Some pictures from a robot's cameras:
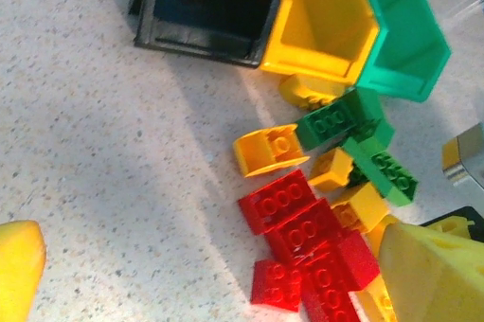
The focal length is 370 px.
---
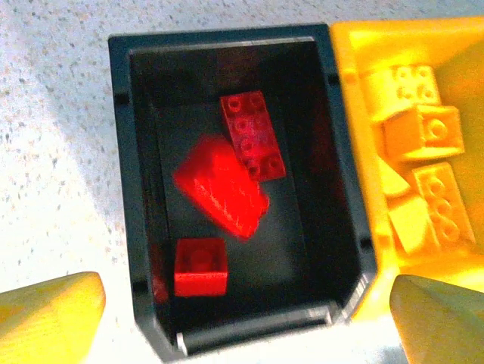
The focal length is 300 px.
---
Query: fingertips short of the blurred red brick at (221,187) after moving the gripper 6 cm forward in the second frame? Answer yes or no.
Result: Yes
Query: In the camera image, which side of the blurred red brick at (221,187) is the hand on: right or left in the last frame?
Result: Right
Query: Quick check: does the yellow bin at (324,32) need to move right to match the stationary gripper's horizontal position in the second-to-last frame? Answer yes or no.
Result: No
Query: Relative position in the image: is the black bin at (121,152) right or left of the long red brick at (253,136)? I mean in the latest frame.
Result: Left
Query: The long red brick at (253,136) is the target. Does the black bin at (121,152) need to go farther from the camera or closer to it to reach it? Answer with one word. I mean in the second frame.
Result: Farther
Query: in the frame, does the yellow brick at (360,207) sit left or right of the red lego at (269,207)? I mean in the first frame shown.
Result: Right
